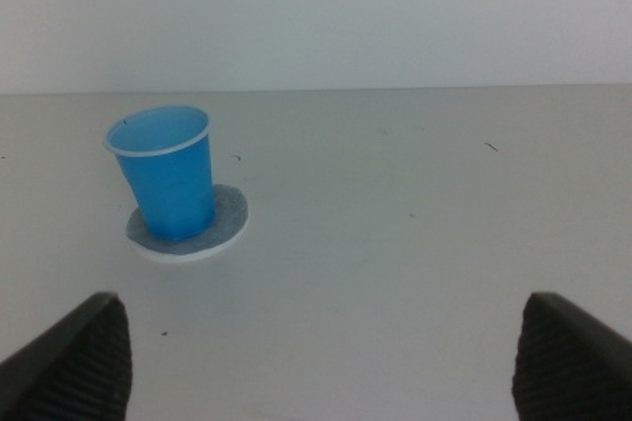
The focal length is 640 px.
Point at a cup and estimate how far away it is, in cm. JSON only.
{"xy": [180, 197], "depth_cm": 42.3}
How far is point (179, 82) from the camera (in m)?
0.678
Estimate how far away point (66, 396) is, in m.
0.089
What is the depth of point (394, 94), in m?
0.619
